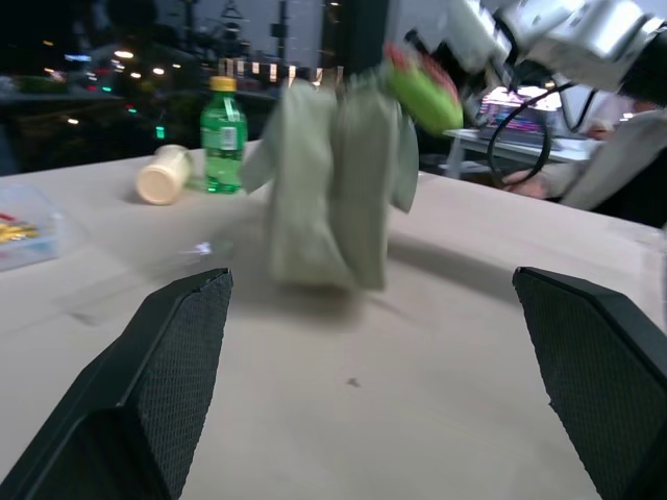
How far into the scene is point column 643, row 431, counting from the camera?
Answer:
approx. 6.2 cm
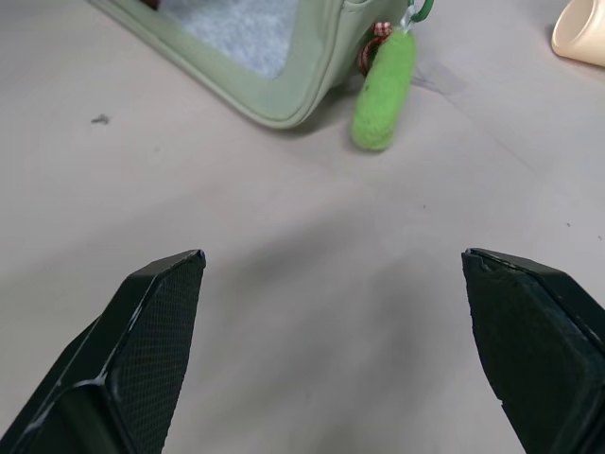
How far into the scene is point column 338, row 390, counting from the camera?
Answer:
approx. 12.8 cm
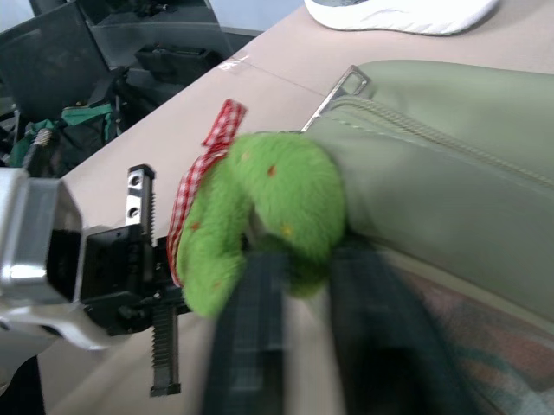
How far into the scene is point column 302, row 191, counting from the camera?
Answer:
approx. 8.9 cm
